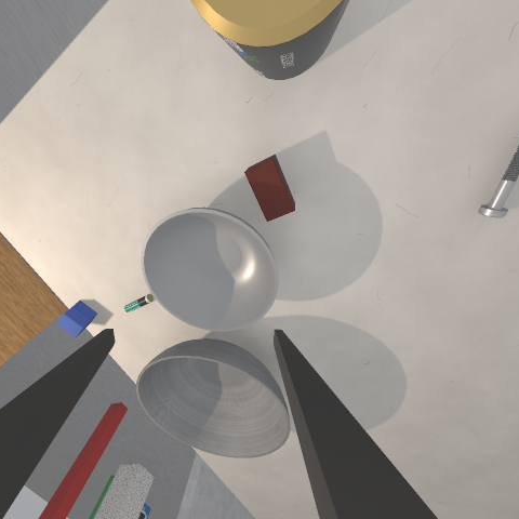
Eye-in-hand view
The spot at pixel (7,195), left or right of the fingertips, and how much (centimeters)? Round it.
left: 24

Based on the wrist camera, what up or down move of the end effector aligns it with the block at (270,188) (centimeters)? Round it.
up: 6

For the fingers to point straight at the bolt at (509,177), how much horizontal and vertical travel is needed (centimeters)? Round it.
right: 21, up: 6

How big is the gap between the gripper tips and the bowl at (215,399) (centimeters)? Round it. Number only.
32

distance gripper fingertips→the cube at (77,318) (centimeters)? Round it. Number only.
30

what sideways move puts the gripper in line with the block at (270,188) (centimeters)? Round it.
right: 5

Along the viewing direction, how far away is the block at (270,188) (centimeters)? Round it. Number only.
21

